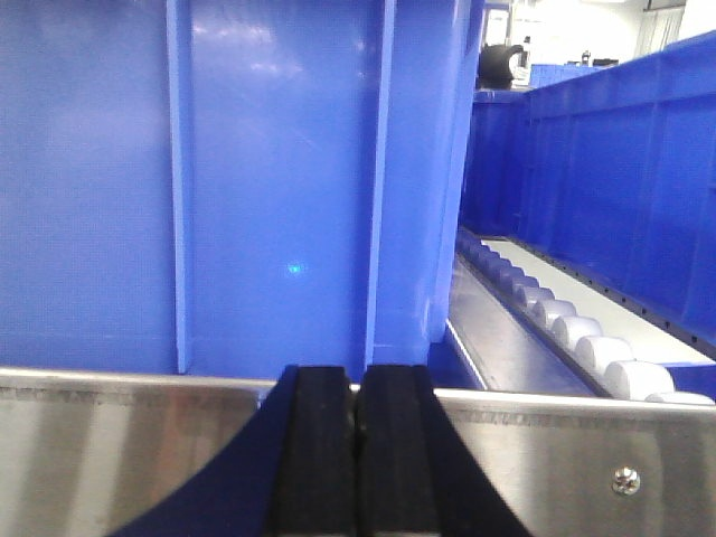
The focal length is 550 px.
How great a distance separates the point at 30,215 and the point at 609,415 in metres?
0.223

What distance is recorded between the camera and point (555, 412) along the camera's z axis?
0.650 ft

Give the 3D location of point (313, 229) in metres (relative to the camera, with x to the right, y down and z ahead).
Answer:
(-0.010, -0.006, 0.209)

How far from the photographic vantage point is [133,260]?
209 mm

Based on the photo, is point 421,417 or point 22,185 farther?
point 22,185

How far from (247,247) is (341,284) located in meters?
0.039

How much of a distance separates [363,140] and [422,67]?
0.033 meters

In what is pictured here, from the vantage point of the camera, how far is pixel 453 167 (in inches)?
8.41

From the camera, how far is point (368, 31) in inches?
7.41

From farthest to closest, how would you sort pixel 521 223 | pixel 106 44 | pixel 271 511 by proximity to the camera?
pixel 521 223
pixel 106 44
pixel 271 511

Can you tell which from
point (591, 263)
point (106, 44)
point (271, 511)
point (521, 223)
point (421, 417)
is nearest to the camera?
point (271, 511)

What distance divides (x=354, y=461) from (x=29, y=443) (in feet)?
0.576

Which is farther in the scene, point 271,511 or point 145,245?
point 145,245

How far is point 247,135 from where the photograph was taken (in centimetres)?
19.8

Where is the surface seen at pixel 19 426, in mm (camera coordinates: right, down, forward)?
(-118, 67, 203)

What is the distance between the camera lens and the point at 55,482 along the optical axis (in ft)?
0.682

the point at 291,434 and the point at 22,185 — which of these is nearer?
the point at 291,434

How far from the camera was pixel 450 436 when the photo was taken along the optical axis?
8.7cm

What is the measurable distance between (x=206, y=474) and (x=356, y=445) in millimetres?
23

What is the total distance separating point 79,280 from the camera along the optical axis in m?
0.211

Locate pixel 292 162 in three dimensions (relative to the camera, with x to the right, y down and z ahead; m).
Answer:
(-0.018, -0.030, 0.201)

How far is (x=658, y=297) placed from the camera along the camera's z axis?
0.376 m

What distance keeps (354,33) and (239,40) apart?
3.9 centimetres
